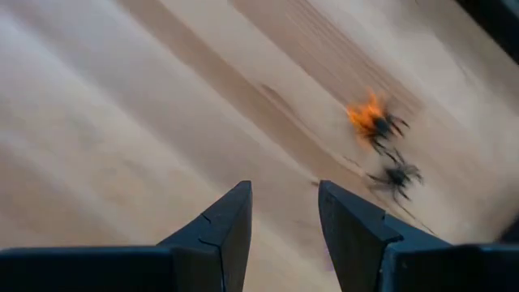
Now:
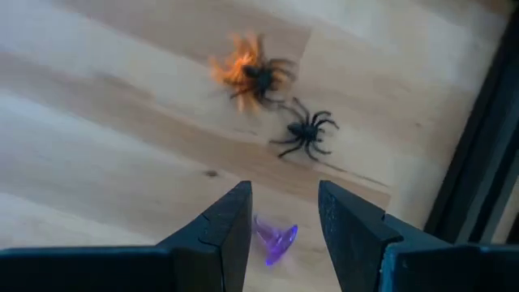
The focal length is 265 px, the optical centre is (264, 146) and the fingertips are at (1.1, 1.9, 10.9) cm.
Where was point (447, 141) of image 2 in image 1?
[499, 220]
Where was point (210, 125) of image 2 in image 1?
[328, 147]
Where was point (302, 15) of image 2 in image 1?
[424, 92]
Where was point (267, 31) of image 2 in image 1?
[395, 96]
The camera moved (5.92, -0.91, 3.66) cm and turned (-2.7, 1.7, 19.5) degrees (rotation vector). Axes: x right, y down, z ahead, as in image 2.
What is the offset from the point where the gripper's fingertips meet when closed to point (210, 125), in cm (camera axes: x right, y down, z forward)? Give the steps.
Match in image 1: (328, 147)
Lens distortion: small
With the camera's turn undone = (328, 147) rotated by (2.7, -1.7, -19.5) degrees = (315, 115)
Parallax in x = 315 − 210 = 105 px
Pixels from centre = 315 − 264 = 51 px
Depth = (focal length × move right − pixels from centre × move ahead) / parallax = (265 × 5.92 − 51 × 3.66) / 105 = (1568.8 − 186.66) / 105 = 1382.14 / 105 = 13.2 cm
Right of the camera = (x − centre x) × depth / focal length = (210 − 264) × 13.2 / 265 = -2.7 cm
Down from the camera = (y − centre y) × depth / focal length = (125 − 146) × 13.2 / 265 = -1.0 cm
Offset = (right, down, depth) − fingertips = (-2.7, -1.0, 13.2) − (1.1, 1.9, 10.9) = (-3.8, -2.9, 2.3) cm
If I closed now, would that point be between the fingertips? no
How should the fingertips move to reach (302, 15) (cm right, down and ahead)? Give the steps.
Match in image 1: (424, 92)
Lens distortion: small
With the camera's turn undone = (424, 92) rotated by (2.7, -1.7, -19.5) degrees = (387, 31)
Parallax in x = 387 − 302 = 85 px
Pixels from centre = 387 − 264 = 123 px
Depth = (focal length × move right − pixels from centre × move ahead) / parallax = (265 × 5.92 − 123 × 3.66) / 85 = (1568.8 − 450.18) / 85 = 1118.62 / 85 = 13.2 cm
Right of the camera = (x − centre x) × depth / focal length = (302 − 264) × 13.2 / 265 = 1.9 cm
Down from the camera = (y − centre y) × depth / focal length = (15 − 146) × 13.2 / 265 = -6.5 cm
Offset = (right, down, depth) − fingertips = (1.9, -6.5, 13.2) − (1.1, 1.9, 10.9) = (0.8, -8.4, 2.3) cm
If I closed now, would that point be between the fingertips? no
